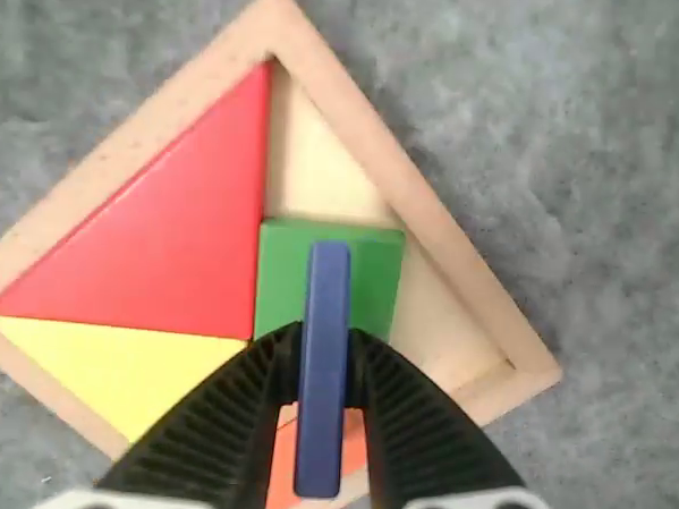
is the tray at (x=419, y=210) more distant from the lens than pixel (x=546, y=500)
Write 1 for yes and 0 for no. 0
